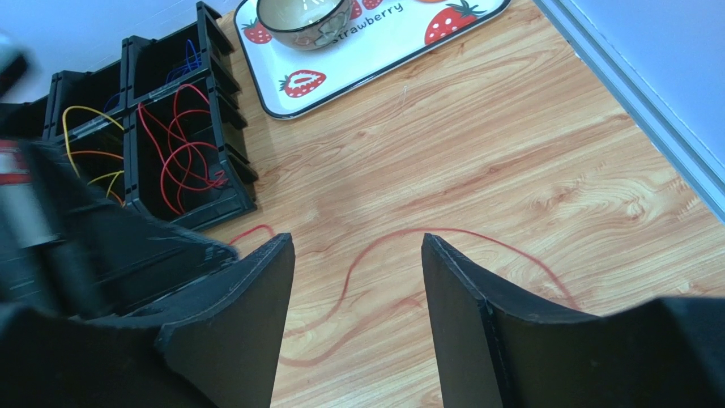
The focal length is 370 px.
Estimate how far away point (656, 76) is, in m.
0.369
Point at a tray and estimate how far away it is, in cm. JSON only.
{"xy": [399, 29], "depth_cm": 48.8}
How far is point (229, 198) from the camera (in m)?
0.412
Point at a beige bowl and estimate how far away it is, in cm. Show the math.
Location: (298, 30)
Opposite edges: (262, 24), (345, 24)
Span in pixels = 345 - 262 = 83 px
True span ≈ 10.8 cm
Distance = focal length × true span / span in pixels = 370 × 10.8 / 83 = 48.1 cm
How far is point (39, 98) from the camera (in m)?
0.582
